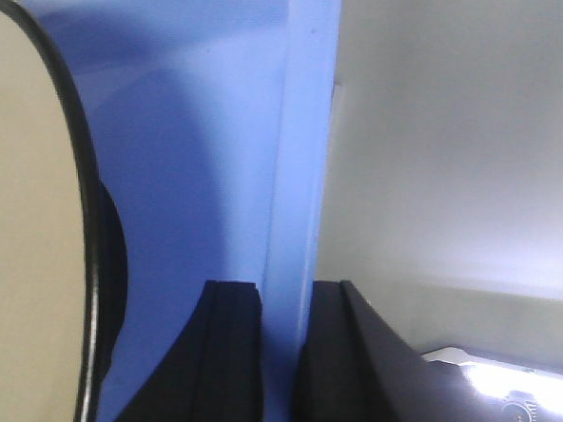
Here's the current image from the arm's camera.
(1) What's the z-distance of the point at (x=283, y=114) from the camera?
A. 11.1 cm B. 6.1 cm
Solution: A. 11.1 cm
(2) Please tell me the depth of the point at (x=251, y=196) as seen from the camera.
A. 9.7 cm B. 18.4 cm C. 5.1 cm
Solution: B. 18.4 cm
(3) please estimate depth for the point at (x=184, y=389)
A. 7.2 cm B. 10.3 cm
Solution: A. 7.2 cm
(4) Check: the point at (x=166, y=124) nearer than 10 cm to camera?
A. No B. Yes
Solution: A. No
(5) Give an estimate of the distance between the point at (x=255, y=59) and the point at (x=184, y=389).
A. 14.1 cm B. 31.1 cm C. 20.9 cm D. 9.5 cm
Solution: A. 14.1 cm
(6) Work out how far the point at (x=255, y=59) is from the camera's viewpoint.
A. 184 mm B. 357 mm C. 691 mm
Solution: A. 184 mm
